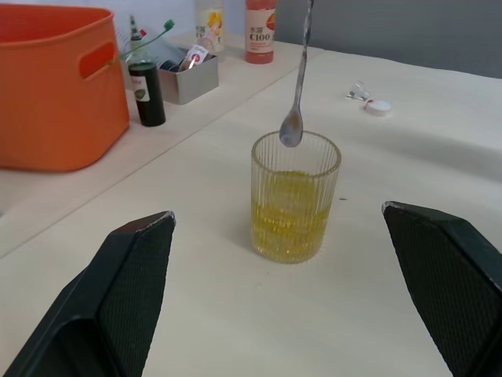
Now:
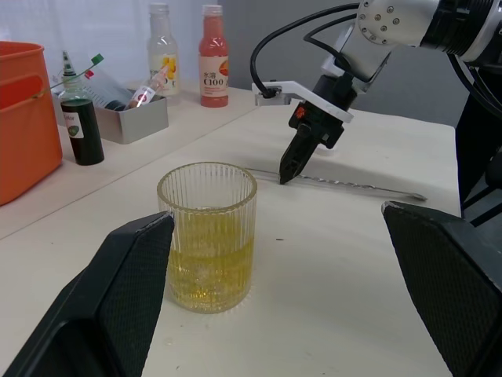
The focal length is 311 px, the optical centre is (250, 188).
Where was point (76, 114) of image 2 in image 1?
[143, 78]
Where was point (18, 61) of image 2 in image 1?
[95, 30]
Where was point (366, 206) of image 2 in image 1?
[422, 169]
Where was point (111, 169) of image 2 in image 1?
[174, 130]
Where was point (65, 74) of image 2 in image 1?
[132, 38]
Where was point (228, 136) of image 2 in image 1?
[279, 95]
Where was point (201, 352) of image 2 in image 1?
[287, 296]
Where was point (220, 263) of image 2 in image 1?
[303, 223]
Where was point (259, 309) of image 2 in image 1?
[330, 262]
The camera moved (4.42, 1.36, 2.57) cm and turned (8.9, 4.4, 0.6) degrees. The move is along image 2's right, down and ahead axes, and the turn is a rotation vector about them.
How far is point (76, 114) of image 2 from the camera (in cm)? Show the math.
Match in image 1: (143, 78)
Lens distortion: small
Corrected for the turn = (143, 78) rotated by (-8.9, -4.4, -0.6) degrees = (120, 129)
Parallax in x = 120 - 76 = 44 px
Pixels from centre = 120 - 250 = -130 px
Depth = (focal length · move right - pixels from centre · move ahead) / parallax = (311 · 4.42 - (-130) · 2.57) / 44 = (1374.62 - (-334.1)) / 44 = 1708.72 / 44 = 38.8 cm
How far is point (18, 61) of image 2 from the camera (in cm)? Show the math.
Match in image 1: (95, 30)
Lens distortion: small
Corrected for the turn = (95, 30) rotated by (-8.9, -4.4, -0.6) degrees = (74, 83)
Parallax in x = 74 - 18 = 56 px
Pixels from centre = 74 - 250 = -176 px
Depth = (focal length · move right - pixels from centre · move ahead) / parallax = (311 · 4.42 - (-176) · 2.57) / 56 = (1374.62 - (-452.32)) / 56 = 1826.94 / 56 = 32.6 cm
